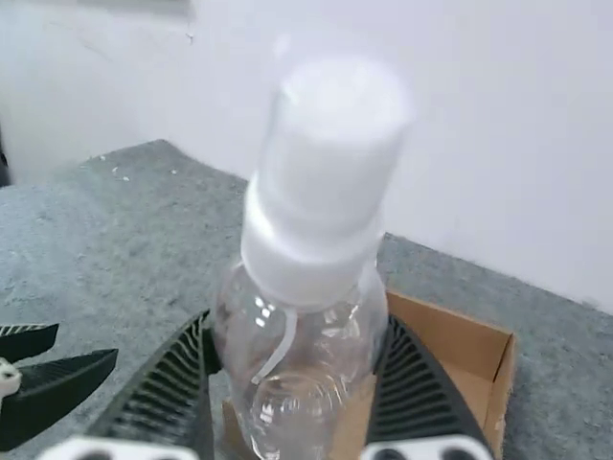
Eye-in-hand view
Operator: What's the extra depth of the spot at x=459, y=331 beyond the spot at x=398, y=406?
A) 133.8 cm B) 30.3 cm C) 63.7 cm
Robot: B) 30.3 cm
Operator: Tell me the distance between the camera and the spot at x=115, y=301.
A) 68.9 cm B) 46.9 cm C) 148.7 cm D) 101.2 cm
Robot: B) 46.9 cm
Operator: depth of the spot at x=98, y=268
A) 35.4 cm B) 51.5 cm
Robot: B) 51.5 cm
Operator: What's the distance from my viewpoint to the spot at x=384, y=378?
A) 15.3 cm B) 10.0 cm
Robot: B) 10.0 cm
